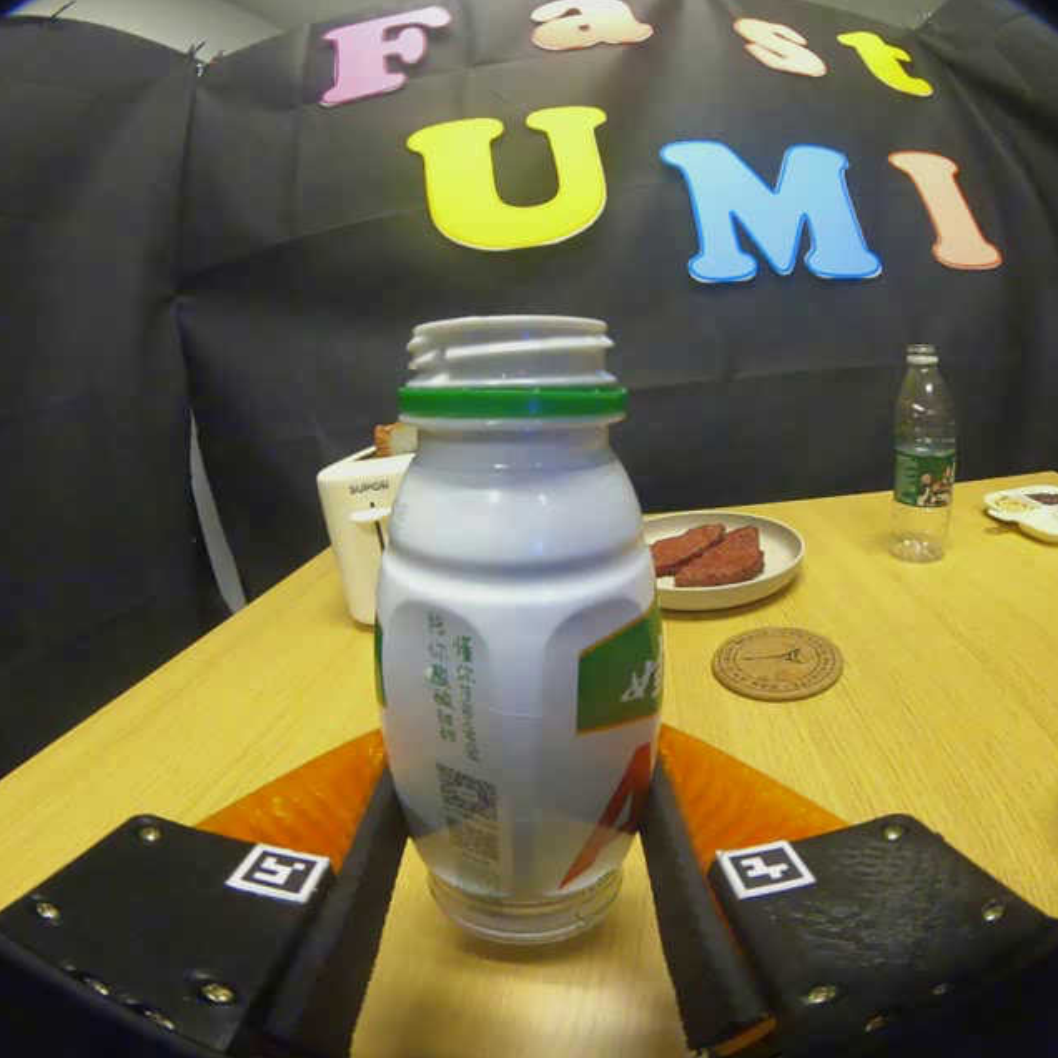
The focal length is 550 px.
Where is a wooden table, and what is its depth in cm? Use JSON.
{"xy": [947, 722], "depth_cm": 21.0}
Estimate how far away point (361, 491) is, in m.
0.39
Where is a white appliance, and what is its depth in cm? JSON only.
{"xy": [358, 533], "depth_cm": 40.3}
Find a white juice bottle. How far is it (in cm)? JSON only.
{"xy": [516, 621], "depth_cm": 7.8}
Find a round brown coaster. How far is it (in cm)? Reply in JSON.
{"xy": [776, 662], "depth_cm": 30.7}
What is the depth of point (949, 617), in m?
0.31
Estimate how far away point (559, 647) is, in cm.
8.0
